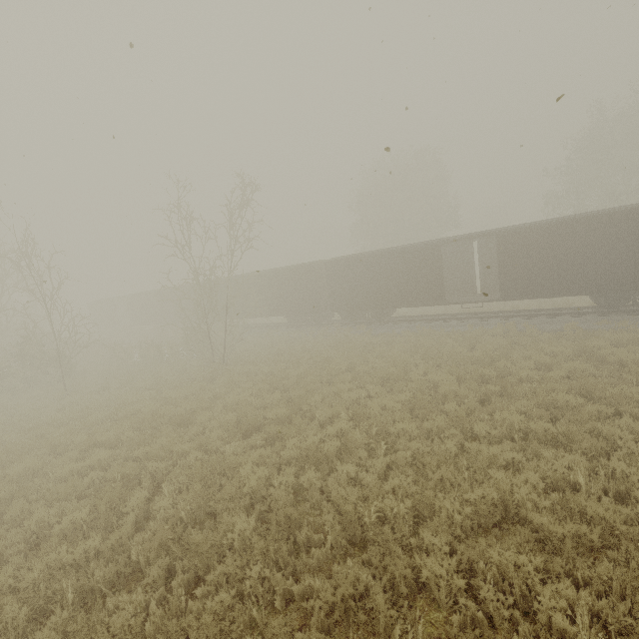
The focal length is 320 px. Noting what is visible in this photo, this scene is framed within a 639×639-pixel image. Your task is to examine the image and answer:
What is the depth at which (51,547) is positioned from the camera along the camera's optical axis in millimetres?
5531

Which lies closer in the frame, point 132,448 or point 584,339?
point 132,448

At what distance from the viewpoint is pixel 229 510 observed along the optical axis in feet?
20.6

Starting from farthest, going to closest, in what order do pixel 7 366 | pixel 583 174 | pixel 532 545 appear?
pixel 583 174, pixel 7 366, pixel 532 545

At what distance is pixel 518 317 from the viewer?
57.6ft

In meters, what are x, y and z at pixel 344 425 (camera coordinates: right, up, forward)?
(0.65, -2.71, 8.15)

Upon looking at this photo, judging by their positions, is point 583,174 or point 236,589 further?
point 583,174

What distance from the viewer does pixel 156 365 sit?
1917 cm

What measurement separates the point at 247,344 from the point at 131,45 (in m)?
18.8

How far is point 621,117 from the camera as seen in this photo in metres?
27.5

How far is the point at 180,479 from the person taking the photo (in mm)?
7062

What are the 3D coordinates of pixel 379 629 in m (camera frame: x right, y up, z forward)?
(0.74, -3.80, 3.91)

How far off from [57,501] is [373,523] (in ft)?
23.1

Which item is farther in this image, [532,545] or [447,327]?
[447,327]

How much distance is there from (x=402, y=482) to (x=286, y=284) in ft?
66.2

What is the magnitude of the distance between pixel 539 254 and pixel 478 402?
35.1ft

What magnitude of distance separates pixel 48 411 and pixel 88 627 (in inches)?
519

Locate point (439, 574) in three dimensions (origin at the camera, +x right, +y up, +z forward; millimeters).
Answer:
(1602, -3396, 4254)

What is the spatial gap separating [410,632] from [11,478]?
10.5 metres

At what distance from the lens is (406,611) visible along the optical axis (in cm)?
384

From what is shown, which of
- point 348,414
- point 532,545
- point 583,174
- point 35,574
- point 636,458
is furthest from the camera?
point 583,174

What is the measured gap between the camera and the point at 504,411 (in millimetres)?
7562

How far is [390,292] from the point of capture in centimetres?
2036
